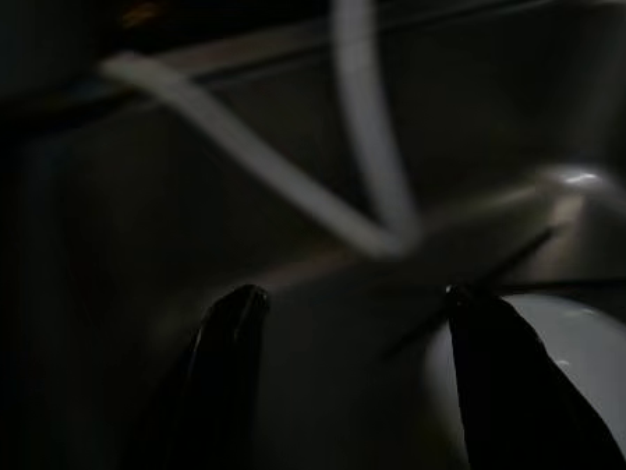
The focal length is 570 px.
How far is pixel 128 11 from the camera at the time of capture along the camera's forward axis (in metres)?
0.34

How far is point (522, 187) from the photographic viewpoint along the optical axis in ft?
1.71

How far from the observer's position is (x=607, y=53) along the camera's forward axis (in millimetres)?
465

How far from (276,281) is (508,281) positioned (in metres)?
0.19

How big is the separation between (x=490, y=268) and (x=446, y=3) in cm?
21.1

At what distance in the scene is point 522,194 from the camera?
1.702 feet

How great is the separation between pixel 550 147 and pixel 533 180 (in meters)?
0.03

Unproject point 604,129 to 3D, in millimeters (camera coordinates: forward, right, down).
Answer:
(496, 255, -93)

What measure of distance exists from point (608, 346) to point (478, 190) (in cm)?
16.7

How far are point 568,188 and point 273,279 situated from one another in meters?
0.28

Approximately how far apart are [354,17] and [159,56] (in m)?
0.13

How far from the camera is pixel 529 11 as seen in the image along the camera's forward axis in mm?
418

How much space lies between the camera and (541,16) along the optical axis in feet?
1.39

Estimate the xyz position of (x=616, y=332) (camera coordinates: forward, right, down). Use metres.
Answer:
(0.427, 0.229, 0.073)

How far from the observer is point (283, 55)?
360 millimetres

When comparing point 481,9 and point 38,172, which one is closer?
point 38,172

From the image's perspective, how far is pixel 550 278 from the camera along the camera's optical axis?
0.47m

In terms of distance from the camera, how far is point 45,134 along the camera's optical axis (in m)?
0.31

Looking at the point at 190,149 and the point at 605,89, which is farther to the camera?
the point at 605,89

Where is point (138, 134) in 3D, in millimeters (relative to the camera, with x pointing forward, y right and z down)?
(336, -103, -59)

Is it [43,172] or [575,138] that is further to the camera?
[575,138]
